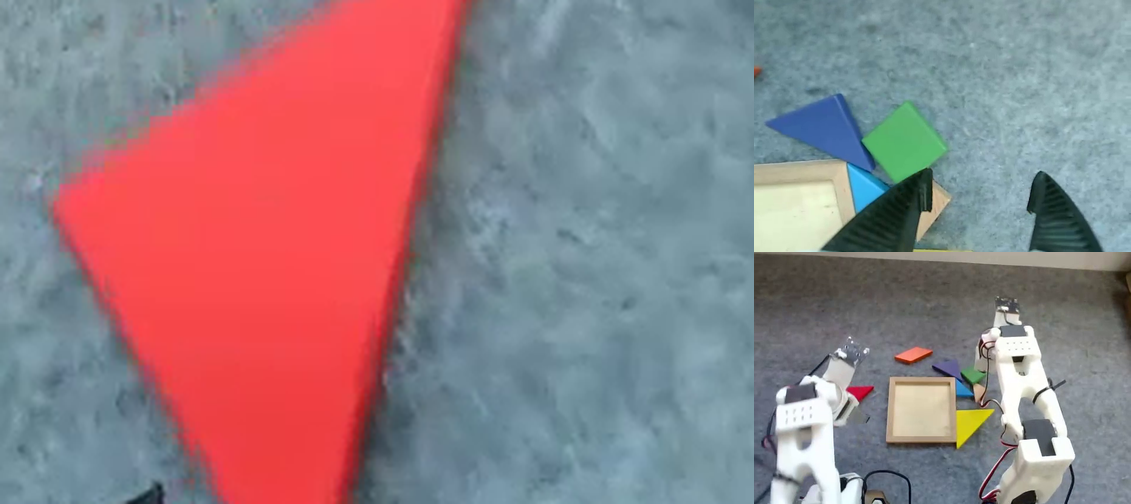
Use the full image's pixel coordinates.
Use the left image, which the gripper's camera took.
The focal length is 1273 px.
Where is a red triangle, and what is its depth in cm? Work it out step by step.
Position in the image: (283, 259)
Edge pixels: (59, 192), (402, 274)
Apparent size = √((402 − 59)² + (274 − 192)²) = 353 px
Physical size ≈ 4.7 cm
Distance = focal length × physical size ÷ apparent size = 1273 × 4.7 ÷ 353 = 16.9 cm
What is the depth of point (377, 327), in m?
0.163
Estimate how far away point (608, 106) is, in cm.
16.0
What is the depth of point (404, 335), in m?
0.170
